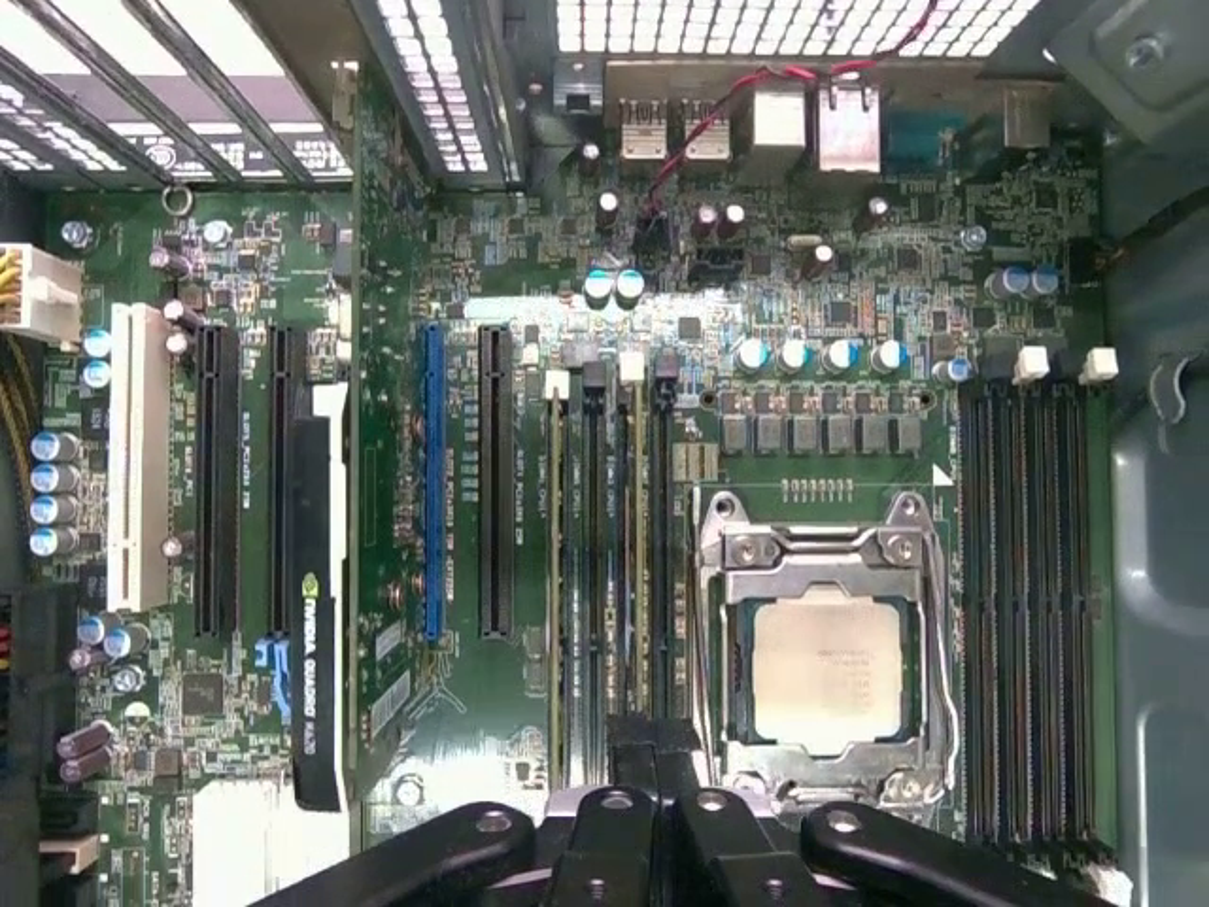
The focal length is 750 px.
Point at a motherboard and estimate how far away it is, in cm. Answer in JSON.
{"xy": [446, 482], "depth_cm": 22.2}
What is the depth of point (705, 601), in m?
0.220
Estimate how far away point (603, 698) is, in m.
0.219
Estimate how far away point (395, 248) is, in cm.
17.9
